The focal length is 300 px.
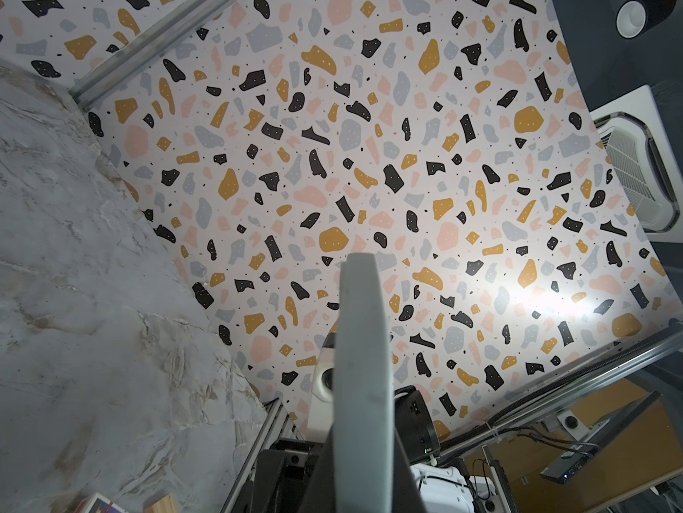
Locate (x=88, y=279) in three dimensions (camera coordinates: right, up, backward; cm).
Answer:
(-35.6, -3.2, -44.2)

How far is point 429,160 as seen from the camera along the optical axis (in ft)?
2.183

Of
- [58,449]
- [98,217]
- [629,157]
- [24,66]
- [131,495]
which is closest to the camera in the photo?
[58,449]

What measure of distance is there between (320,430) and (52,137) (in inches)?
24.14

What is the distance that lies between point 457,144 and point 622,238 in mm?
437

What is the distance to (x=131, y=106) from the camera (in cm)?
66.9

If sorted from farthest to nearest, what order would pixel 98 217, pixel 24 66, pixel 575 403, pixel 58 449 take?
pixel 575 403 → pixel 24 66 → pixel 98 217 → pixel 58 449

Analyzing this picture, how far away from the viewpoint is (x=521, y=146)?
2.157 feet

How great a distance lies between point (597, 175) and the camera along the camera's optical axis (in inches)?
25.78

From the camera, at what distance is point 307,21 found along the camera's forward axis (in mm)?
634

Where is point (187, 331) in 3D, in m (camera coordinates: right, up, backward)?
(-0.281, -0.131, -0.559)

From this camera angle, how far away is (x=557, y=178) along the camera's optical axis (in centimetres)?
66.0

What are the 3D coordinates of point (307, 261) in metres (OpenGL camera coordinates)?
(-0.078, -0.015, -0.693)

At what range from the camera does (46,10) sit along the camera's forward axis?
0.508m

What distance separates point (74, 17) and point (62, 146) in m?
0.201

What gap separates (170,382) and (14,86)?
0.495m

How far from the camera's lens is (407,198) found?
67.4cm

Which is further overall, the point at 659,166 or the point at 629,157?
the point at 629,157

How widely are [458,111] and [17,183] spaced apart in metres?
0.749

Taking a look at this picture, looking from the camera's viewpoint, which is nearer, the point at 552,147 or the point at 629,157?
the point at 552,147

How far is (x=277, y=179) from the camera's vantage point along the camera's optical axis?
0.677 m

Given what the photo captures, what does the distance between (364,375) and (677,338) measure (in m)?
0.912

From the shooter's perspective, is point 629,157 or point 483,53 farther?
point 629,157
